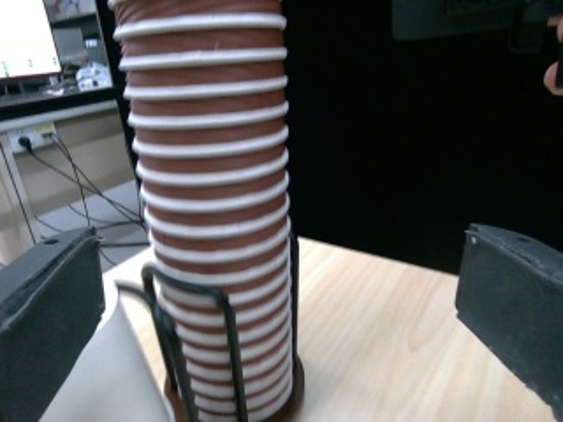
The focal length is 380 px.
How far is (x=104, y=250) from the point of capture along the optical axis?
71.78 inches

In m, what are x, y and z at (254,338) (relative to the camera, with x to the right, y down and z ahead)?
(-0.017, 0.077, 0.229)

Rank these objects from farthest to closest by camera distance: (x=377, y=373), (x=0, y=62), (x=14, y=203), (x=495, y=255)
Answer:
(x=0, y=62) → (x=14, y=203) → (x=377, y=373) → (x=495, y=255)

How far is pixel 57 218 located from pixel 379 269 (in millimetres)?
2105

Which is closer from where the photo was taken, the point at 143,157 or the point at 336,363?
the point at 143,157

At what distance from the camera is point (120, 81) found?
120.5cm

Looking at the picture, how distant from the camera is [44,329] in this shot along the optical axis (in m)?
0.067

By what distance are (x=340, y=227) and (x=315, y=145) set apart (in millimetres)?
241

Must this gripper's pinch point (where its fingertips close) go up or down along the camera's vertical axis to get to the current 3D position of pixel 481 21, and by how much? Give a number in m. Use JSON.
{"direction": "up", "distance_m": 0.074}

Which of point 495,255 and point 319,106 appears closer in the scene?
point 495,255

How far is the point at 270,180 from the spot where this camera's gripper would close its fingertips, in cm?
9.3

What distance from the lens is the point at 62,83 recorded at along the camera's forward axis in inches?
70.14

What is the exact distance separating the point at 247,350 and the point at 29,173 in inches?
58.82

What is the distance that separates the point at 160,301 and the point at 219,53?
0.504ft

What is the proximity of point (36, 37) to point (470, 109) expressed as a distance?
1.741 metres

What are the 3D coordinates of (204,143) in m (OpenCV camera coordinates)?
(-0.037, -0.032, 0.180)

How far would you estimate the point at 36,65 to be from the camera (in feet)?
5.236

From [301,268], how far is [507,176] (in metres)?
0.568

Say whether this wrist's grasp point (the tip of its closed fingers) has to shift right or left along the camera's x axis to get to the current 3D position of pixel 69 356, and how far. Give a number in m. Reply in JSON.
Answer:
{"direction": "left", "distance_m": 0.045}

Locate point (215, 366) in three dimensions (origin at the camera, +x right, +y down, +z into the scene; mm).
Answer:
(-41, 95, 230)

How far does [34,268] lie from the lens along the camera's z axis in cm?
6.8

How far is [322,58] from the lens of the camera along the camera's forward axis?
955mm

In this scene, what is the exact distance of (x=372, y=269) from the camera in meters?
0.437

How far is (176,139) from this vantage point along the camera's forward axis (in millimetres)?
180

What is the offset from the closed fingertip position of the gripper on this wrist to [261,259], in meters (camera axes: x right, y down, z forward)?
(-0.012, 0.021, 0.101)

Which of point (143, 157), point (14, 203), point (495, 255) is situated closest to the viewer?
point (495, 255)

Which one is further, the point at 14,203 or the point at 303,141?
the point at 14,203
